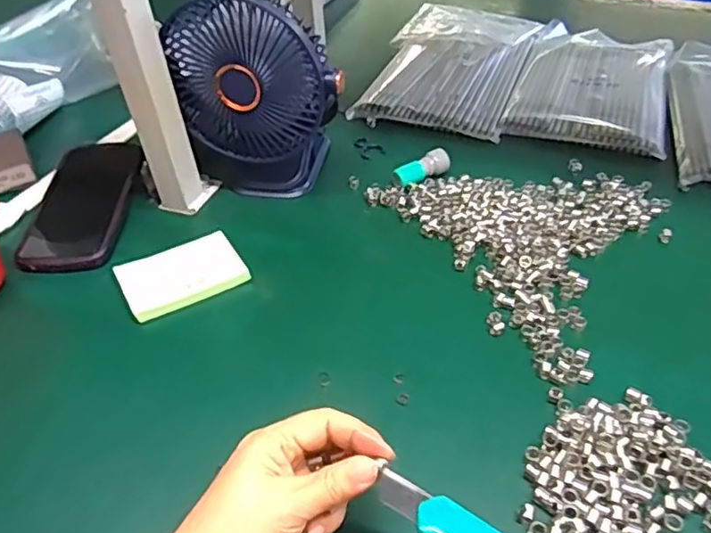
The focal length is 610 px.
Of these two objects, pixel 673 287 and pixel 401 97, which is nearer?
pixel 673 287

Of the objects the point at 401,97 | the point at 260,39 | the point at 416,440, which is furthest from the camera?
the point at 401,97

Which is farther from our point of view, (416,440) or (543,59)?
(543,59)

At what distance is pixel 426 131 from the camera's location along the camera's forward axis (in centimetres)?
71.5

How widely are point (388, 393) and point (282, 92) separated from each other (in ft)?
1.019

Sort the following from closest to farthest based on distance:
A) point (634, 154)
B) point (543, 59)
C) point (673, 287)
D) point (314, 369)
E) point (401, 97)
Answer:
point (314, 369) → point (673, 287) → point (634, 154) → point (401, 97) → point (543, 59)

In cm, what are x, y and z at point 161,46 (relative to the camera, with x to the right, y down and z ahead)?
(-16.2, -18.5, 54.2)

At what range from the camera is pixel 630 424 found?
0.385 meters

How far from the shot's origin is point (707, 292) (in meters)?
0.500

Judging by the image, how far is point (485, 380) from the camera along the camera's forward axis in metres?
0.438

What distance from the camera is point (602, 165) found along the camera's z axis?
25.34 inches

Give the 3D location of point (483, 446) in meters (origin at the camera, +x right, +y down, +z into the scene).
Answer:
(0.086, 0.121, 0.396)

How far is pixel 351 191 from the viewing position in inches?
25.05

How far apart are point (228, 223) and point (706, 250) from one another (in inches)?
18.05

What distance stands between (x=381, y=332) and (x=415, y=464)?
11.9cm

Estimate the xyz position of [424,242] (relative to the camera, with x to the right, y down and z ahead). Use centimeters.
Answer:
(6.4, -2.2, 56.3)

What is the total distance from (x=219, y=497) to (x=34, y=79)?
2.293 feet

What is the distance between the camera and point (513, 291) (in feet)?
1.634

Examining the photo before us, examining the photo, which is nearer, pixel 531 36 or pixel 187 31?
pixel 187 31

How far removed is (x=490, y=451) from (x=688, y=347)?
190mm

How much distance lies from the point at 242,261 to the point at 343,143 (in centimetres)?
23.8

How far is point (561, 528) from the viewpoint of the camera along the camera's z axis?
0.338 meters

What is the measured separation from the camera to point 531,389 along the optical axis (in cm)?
42.5
